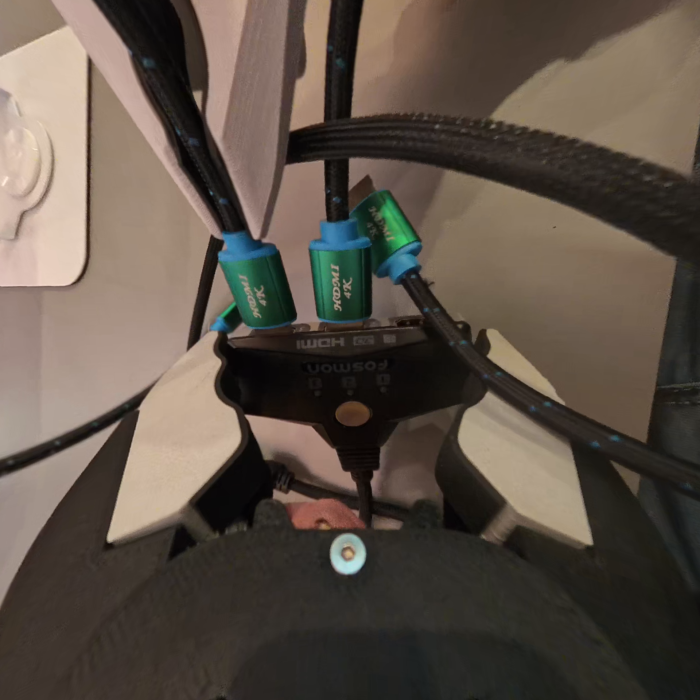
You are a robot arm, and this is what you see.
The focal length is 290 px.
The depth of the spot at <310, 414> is 12 cm.
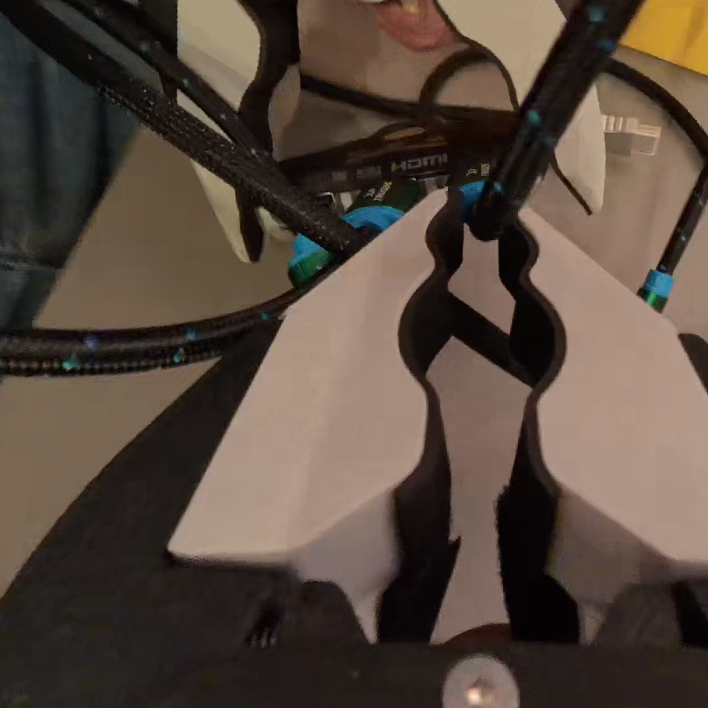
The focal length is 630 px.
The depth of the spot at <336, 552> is 7 cm.
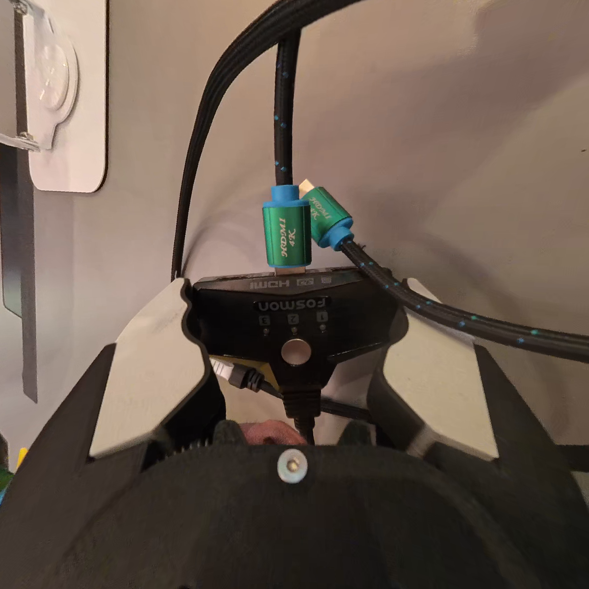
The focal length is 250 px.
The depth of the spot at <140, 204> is 24 cm.
